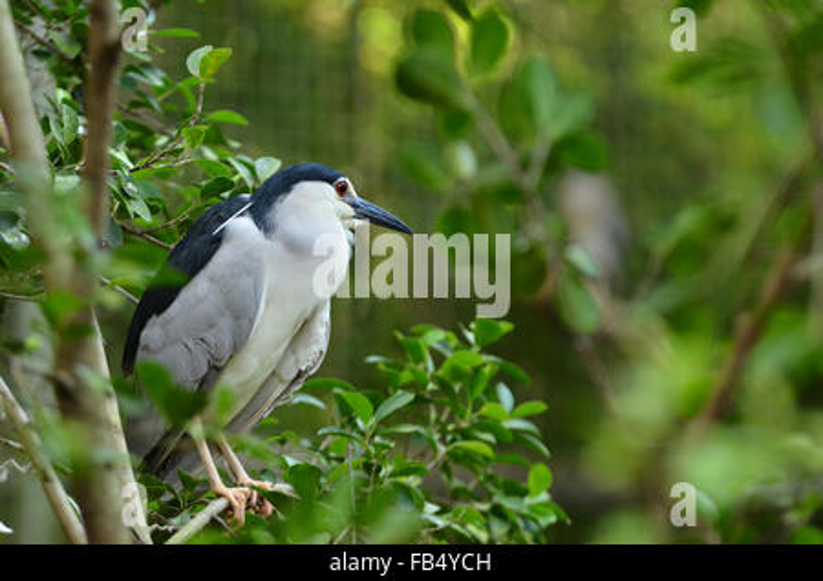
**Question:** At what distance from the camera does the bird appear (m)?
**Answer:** 1.8

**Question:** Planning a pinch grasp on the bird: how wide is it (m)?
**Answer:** 0.2

